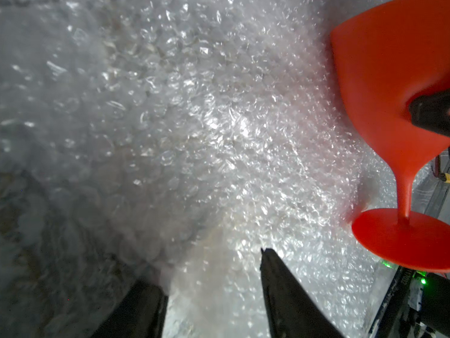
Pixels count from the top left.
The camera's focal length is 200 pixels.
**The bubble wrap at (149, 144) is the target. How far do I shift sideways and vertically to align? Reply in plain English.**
Needs 3.3 centimetres left and 4.7 centimetres up to point at the bubble wrap.

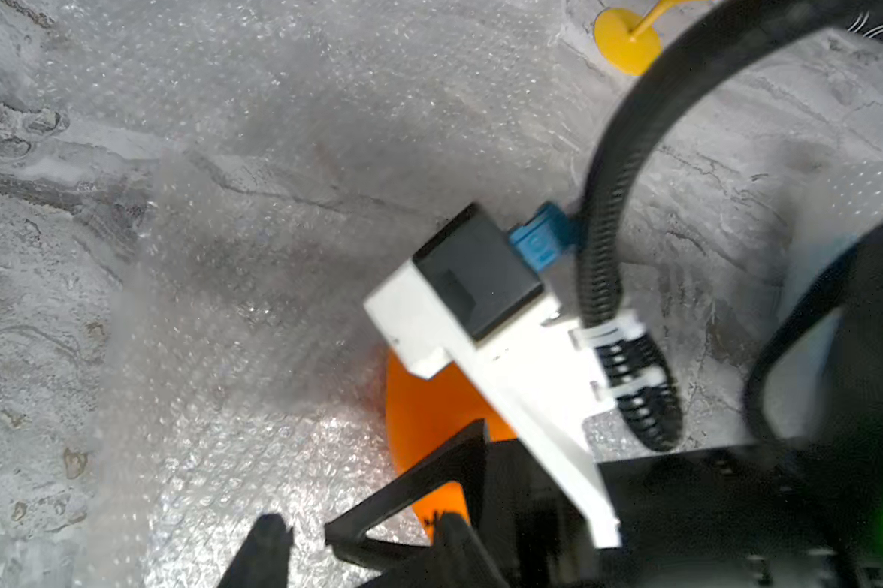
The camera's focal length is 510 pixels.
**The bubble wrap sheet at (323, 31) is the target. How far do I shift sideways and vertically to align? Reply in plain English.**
Needs 3.7 centimetres left and 6.3 centimetres up to point at the bubble wrap sheet at (323, 31).

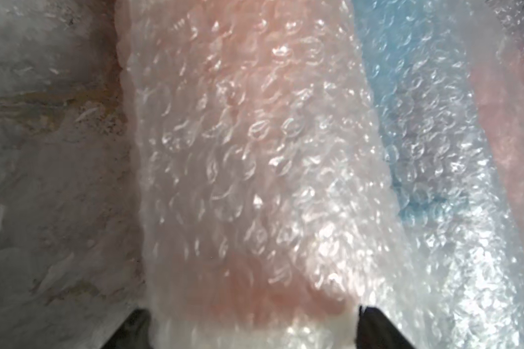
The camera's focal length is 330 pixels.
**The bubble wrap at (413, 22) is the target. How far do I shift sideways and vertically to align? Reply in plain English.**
Needs 7.0 centimetres right and 6.6 centimetres up to point at the bubble wrap at (413, 22).

